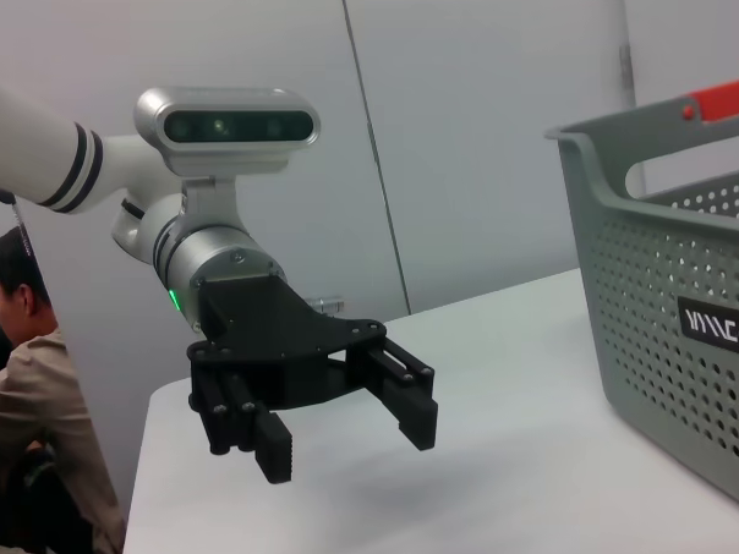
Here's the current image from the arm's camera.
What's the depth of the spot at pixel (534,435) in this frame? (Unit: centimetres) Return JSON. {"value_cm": 51.4}
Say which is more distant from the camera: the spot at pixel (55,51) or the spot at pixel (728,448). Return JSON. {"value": "spot at pixel (55,51)"}
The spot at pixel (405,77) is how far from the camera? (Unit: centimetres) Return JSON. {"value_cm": 80.5}
